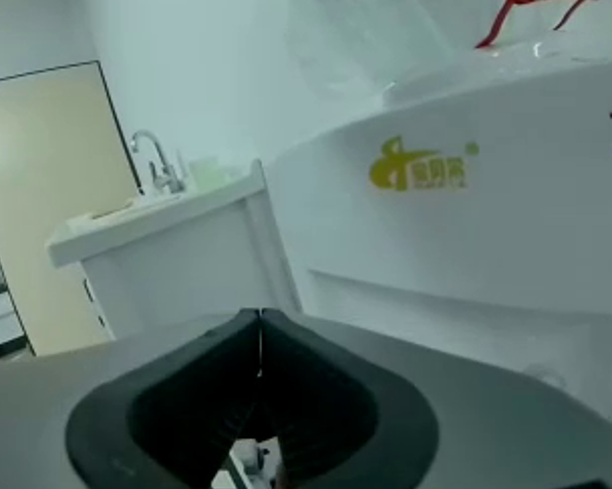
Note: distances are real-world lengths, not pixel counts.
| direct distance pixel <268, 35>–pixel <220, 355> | 614 mm |
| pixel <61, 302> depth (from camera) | 1291 mm |
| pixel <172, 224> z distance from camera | 594 mm |
